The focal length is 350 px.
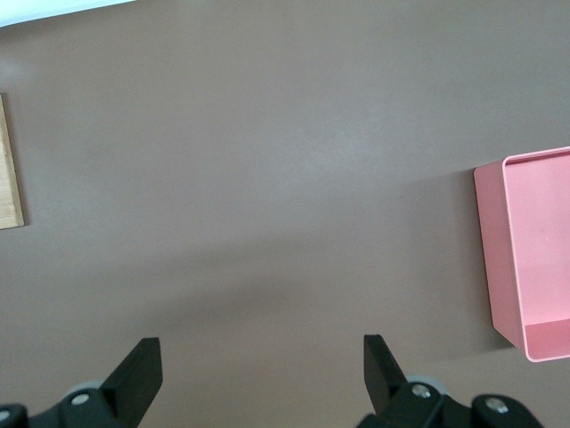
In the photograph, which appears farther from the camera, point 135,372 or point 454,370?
point 454,370

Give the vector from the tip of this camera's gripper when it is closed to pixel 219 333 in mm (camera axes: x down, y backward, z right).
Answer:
(156, -464, -113)

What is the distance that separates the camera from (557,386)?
0.629 metres

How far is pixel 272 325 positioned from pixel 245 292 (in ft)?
0.259

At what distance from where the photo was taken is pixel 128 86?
0.601 m

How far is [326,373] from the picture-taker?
2.069 feet

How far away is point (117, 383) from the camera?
0.113 metres

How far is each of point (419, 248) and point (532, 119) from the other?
0.299m

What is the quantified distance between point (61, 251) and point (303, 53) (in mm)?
560

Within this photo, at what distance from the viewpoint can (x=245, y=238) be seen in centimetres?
61.6

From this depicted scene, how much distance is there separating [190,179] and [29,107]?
12.25 inches

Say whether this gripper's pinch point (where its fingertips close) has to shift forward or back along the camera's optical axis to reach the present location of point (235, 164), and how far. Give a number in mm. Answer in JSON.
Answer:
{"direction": "forward", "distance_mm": 444}

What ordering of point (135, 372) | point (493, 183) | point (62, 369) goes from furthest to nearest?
point (62, 369), point (493, 183), point (135, 372)

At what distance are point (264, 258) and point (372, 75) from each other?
372 millimetres

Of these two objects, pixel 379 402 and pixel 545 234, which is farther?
pixel 545 234

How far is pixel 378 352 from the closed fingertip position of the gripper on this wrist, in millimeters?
57

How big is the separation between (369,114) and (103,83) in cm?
46.9

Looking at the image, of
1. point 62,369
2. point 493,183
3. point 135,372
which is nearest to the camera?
point 135,372

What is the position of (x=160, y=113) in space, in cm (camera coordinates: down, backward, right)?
(-17.9, -60.3, -22.2)

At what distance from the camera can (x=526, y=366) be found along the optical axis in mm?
627

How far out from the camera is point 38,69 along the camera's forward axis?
60.0cm

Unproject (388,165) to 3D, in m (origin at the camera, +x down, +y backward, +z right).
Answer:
(-0.088, -0.606, 0.179)

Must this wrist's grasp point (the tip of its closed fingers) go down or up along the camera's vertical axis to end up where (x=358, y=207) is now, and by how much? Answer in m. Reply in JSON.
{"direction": "up", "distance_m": 0.074}

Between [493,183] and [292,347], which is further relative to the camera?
[292,347]

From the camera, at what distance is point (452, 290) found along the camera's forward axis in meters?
0.619

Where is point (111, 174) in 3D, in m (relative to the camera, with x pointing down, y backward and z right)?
(-0.073, -0.611, -0.313)

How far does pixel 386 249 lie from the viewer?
0.616 metres
